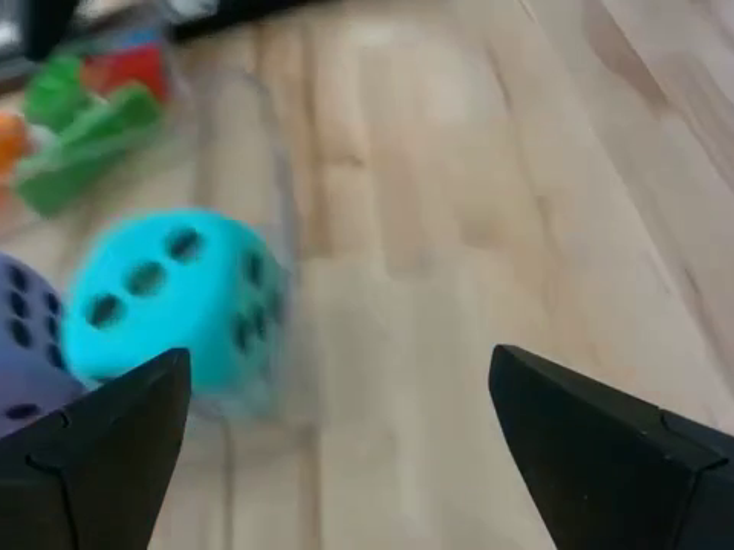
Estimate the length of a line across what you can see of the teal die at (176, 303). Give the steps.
Actual size: about 9.8 cm
Edge pixels: (72, 282), (282, 325)
Size in pixels = sqrt((282 - 72)^2 + (325 - 282)^2) = 214 px
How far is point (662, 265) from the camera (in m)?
0.240
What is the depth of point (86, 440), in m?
0.065
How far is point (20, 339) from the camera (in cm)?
24.8
